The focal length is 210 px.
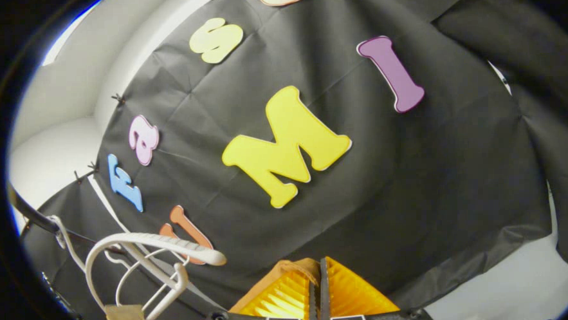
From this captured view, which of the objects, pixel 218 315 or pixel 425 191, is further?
pixel 425 191

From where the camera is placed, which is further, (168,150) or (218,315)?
(168,150)

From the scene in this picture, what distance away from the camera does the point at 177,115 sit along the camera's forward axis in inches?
28.26

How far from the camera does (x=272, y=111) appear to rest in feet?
2.109

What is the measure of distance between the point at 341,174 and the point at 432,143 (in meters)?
0.335

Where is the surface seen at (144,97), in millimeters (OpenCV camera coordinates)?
(-613, -337, 741)

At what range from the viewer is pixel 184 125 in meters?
0.716

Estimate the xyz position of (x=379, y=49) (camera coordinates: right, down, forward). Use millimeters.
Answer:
(279, -414, 543)

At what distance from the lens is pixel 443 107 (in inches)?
21.05

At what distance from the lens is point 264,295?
0.088m

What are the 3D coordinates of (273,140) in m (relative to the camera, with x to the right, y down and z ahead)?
(-0.034, -0.072, 0.658)

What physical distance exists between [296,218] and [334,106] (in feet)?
1.410

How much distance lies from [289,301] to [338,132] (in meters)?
0.587

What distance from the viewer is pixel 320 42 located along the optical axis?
22.85 inches

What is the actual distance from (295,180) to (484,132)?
724mm

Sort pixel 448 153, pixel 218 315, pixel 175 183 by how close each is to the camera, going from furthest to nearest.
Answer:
pixel 175 183
pixel 448 153
pixel 218 315

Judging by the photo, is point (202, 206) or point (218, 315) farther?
point (202, 206)

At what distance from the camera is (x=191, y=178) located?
0.746 m

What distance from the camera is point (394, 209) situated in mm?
624

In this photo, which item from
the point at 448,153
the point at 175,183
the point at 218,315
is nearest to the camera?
the point at 218,315

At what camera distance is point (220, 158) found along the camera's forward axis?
706mm

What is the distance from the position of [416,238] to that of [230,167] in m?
0.742

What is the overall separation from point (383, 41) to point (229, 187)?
2.486ft
